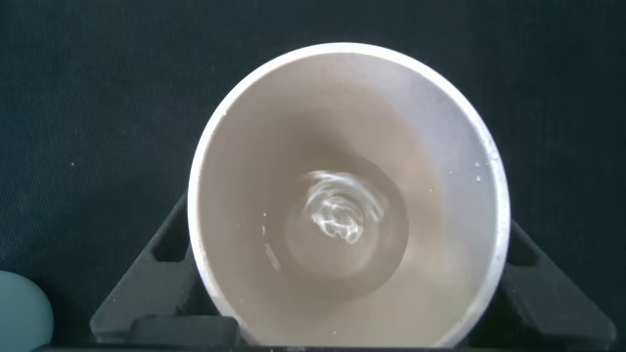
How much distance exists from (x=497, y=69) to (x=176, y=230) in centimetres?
20.3

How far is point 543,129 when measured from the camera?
7.16 inches

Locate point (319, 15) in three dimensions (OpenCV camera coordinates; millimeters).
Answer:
(6, -111, 213)

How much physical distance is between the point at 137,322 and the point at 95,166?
0.539 feet

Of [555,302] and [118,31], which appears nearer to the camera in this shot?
[555,302]

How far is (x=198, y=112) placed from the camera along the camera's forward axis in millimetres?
200

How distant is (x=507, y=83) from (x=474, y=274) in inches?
6.41

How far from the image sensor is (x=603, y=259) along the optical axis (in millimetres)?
162

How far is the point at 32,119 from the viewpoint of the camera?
0.202 meters

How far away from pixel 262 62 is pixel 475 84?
5.27 inches

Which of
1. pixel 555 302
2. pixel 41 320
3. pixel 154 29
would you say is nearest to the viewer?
pixel 555 302

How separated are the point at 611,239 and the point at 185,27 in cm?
28.3

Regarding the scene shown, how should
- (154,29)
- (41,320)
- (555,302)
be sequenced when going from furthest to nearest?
(154,29), (41,320), (555,302)

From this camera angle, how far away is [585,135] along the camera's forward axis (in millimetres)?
179

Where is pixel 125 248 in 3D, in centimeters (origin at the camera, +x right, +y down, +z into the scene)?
(-10.6, 4.0, 18.0)

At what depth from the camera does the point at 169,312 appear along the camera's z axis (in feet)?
0.221

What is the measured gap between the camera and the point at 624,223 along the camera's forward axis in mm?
165

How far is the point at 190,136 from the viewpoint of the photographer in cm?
19.6

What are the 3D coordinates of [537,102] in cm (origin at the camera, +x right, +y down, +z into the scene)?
(13.5, -4.6, 18.7)

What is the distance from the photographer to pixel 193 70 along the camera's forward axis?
207 mm

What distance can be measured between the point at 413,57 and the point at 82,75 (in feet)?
0.711

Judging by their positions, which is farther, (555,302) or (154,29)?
(154,29)
